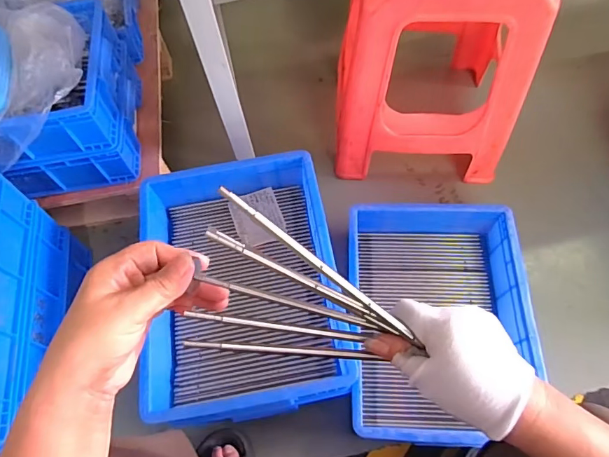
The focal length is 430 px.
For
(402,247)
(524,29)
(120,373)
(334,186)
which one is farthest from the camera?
(334,186)

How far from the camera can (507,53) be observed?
26.53 inches

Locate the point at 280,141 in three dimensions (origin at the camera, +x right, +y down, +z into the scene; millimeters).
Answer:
(-55, -197, 981)

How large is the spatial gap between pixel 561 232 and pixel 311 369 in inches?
23.86

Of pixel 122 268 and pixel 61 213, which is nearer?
pixel 122 268

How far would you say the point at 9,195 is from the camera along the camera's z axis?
2.250 ft

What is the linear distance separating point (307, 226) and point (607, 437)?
556 mm

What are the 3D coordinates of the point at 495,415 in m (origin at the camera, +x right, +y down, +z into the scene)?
(0.131, 0.128, 0.294)

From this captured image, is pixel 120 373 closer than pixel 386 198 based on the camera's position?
Yes

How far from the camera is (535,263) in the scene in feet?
2.928

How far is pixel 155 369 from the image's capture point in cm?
62.7

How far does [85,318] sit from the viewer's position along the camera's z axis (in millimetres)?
286

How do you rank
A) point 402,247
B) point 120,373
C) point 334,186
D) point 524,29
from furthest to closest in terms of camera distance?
point 334,186 → point 402,247 → point 524,29 → point 120,373

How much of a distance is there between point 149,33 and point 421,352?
1046mm

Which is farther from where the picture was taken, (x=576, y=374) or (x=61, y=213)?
(x=61, y=213)

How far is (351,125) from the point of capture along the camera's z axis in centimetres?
84.3

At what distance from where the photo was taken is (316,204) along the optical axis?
71.9 cm

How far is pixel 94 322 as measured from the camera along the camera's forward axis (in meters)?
0.284

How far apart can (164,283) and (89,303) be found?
0.163 ft

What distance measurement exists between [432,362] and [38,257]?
2.259 ft

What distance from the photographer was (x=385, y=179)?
3.197 feet

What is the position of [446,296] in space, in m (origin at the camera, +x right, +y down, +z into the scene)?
(0.277, 0.133, 0.840)

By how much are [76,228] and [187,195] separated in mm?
309
